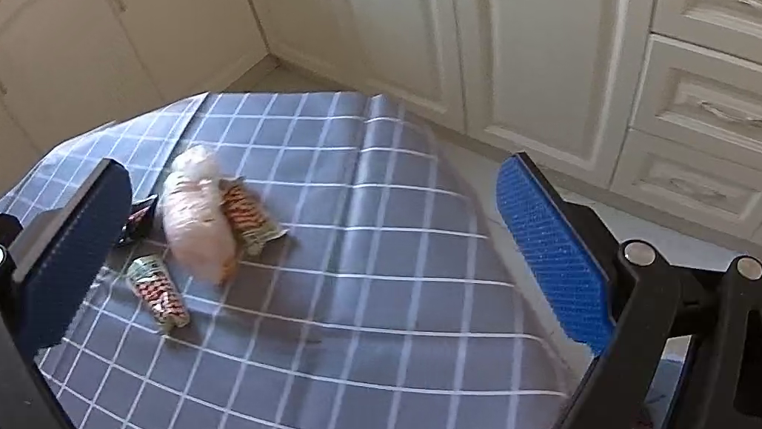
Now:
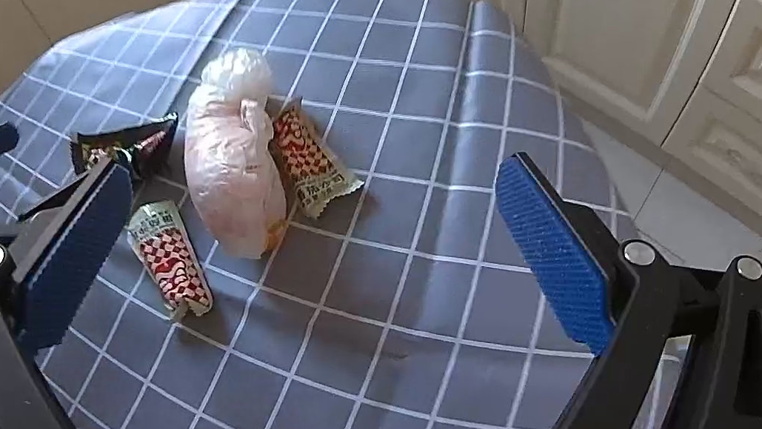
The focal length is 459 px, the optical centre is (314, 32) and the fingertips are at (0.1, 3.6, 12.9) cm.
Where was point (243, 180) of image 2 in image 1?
[202, 227]
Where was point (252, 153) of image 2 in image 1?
[208, 211]
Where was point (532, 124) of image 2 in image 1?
[410, 180]
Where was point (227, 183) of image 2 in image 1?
[192, 229]
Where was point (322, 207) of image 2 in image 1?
[260, 248]
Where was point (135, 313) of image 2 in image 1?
[135, 332]
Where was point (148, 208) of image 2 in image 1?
[140, 260]
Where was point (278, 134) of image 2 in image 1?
[228, 202]
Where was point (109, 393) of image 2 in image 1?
[117, 391]
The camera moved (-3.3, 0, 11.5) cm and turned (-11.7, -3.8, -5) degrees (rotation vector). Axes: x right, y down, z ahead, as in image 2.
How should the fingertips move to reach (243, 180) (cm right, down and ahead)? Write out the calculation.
In image 1: (202, 227)
Lens distortion: too large to triangulate
Depth by eye ≈ 19.5 cm
Right of the camera ≈ -3.2 cm
Down from the camera ≈ 6.6 cm
Offset = (right, down, depth) - fingertips = (-3.2, 6.6, 19.5) - (0.1, 3.6, 12.9) = (-3.3, 3.0, 6.6) cm
If I closed now, would that point be between the fingertips? no
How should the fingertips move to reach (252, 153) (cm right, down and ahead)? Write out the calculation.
In image 1: (208, 211)
Lens distortion: too large to triangulate
Depth by eye ≈ 21.5 cm
Right of the camera ≈ -3.0 cm
Down from the camera ≈ 5.9 cm
Offset = (right, down, depth) - fingertips = (-3.0, 5.9, 21.5) - (0.1, 3.6, 12.9) = (-3.1, 2.3, 8.6) cm
If I closed now, would that point be between the fingertips? no
